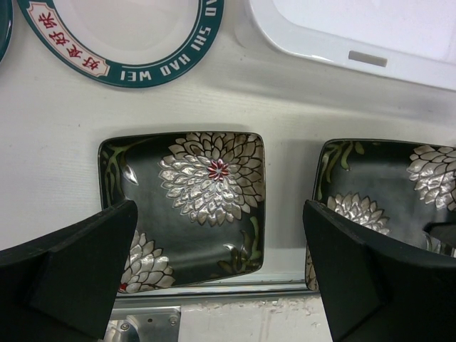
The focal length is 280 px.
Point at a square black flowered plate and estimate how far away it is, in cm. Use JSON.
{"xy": [195, 184], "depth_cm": 34.1}
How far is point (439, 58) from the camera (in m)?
0.406
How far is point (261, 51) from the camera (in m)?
0.338
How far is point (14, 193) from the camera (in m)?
0.302
